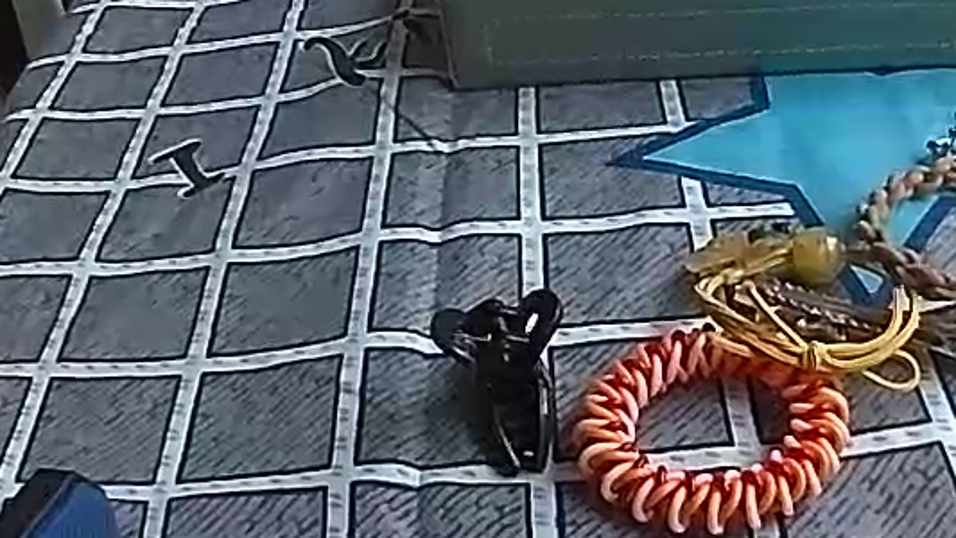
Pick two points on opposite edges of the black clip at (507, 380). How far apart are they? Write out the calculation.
Physical span ≈ 3.7 cm
Opposite edges: (492, 300), (525, 473)
Span in pixels = √((525 - 492)² + (473 - 300)²) = 176 px
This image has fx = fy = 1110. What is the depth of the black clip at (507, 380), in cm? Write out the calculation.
Distance from the camera = focal length · physical span / span in pixels = 1110 · 3.7 / 176 = 23.3 cm
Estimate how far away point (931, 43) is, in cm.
33.0
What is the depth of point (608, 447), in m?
0.22
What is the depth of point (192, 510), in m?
0.22
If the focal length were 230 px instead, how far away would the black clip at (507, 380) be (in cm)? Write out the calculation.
Distance from the camera = focal length · physical span / span in pixels = 230 · 3.7 / 176 = 4.8 cm
